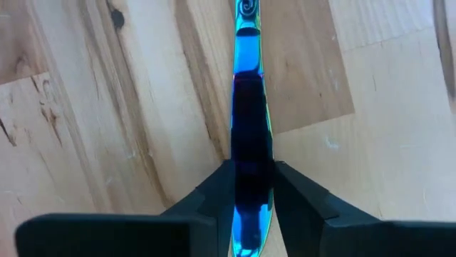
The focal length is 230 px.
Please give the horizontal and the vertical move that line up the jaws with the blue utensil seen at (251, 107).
0.1cm left, 3.1cm up
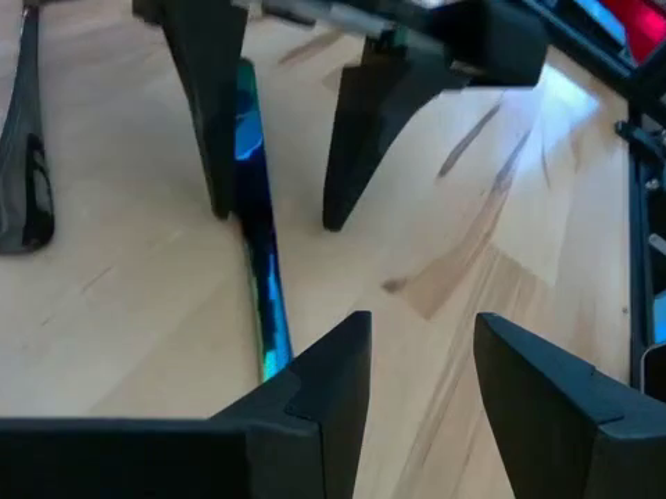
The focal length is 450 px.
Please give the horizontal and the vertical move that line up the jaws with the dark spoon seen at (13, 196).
12.5cm left, 2.4cm up
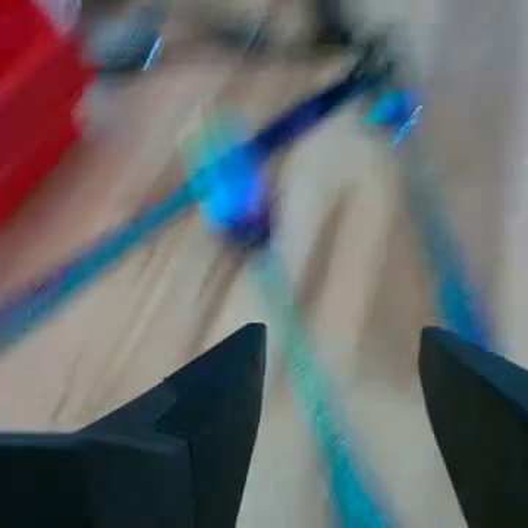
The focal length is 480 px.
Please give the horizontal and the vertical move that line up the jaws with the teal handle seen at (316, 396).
0.4cm left, 3.8cm down
